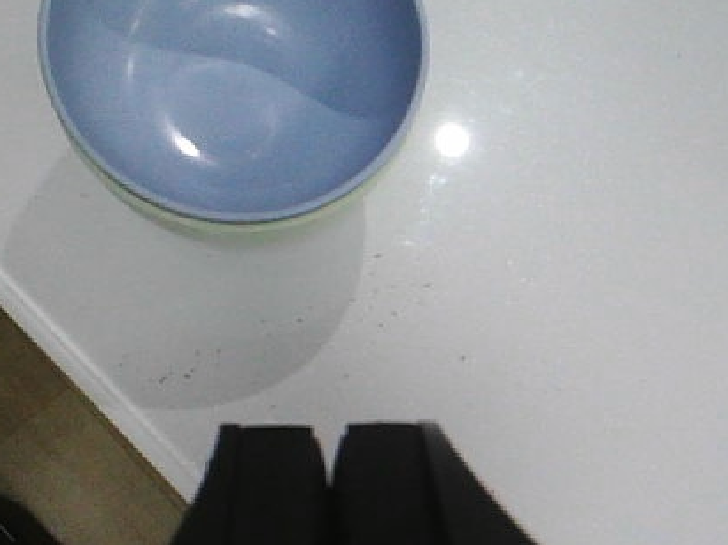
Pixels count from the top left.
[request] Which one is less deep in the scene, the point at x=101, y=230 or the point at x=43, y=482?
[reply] The point at x=101, y=230
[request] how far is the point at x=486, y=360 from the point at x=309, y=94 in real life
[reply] 12.9 centimeters
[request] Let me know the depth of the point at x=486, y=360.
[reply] 34.5 centimeters
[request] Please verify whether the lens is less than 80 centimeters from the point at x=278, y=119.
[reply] Yes
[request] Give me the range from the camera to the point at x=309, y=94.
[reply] 35.6 centimeters
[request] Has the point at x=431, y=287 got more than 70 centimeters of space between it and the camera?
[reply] No
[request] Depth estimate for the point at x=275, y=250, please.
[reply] 35.3 centimeters
